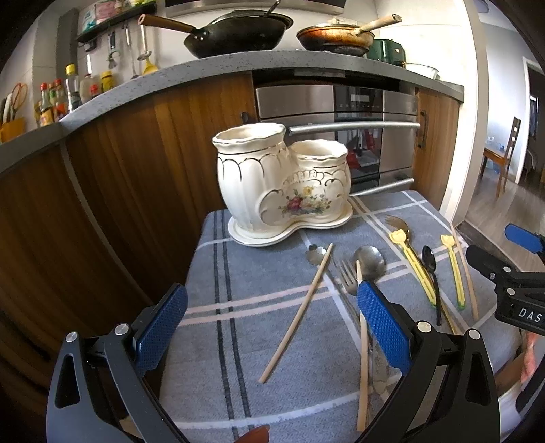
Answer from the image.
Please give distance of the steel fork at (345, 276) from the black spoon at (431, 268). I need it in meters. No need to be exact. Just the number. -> 0.12
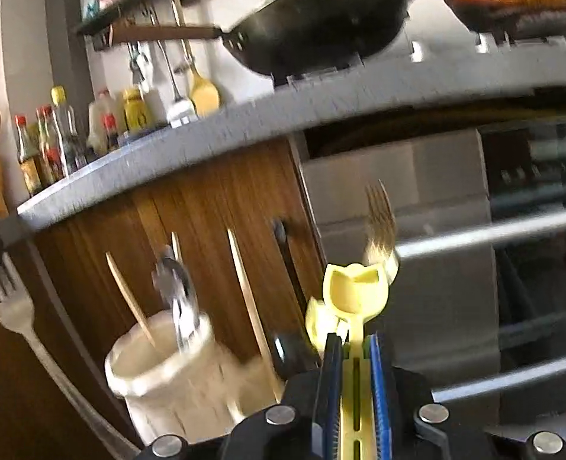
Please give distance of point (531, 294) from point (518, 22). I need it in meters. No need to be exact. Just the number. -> 0.46
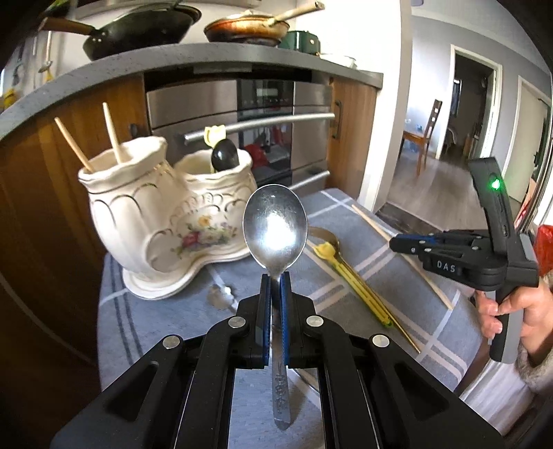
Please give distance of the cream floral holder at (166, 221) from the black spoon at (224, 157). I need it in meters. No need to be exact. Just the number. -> 0.10
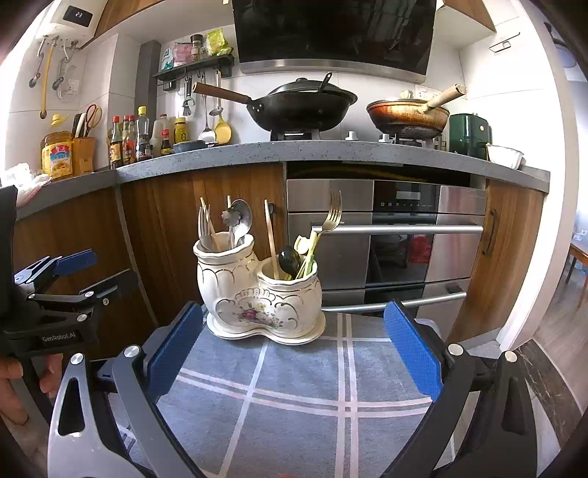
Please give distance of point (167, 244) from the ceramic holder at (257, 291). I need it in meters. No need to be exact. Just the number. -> 0.40
